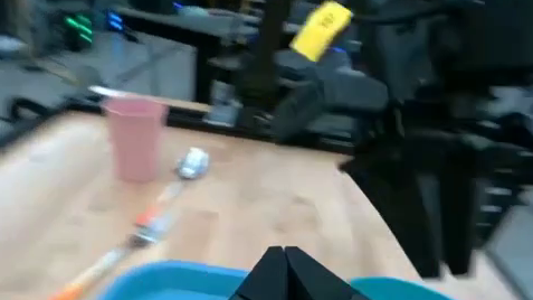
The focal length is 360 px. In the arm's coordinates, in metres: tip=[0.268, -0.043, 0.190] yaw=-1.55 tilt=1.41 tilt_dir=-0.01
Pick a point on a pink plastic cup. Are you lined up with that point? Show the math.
Pink plastic cup: pixel (135, 165)
Where the gripper would land if lowered vertically: below the picture
Offset right in the picture ~ -0.141 m
Offset up in the picture ~ 0.388 m
Picture right, in the arm's axes = (cos(yaw), sin(yaw)) = (cos(-1.55), sin(-1.55)) = (0.021, -1.000)
Picture up, in the arm's axes = (-sin(yaw), cos(yaw)) = (1.000, 0.021)
Move = offset right * picture right + offset up * picture up = -0.141 * (0.021, -1.000) + 0.388 * (1.000, 0.021) = (0.385, 0.149) m
Target = tip + move = (0.268, -0.043) + (0.385, 0.149) = (0.653, 0.106) m
Length of the move = sqrt(0.385**2 + 0.149**2) = 0.413 m
Lined up (within 0.02 m)? 0.413 >= 0.02, so no
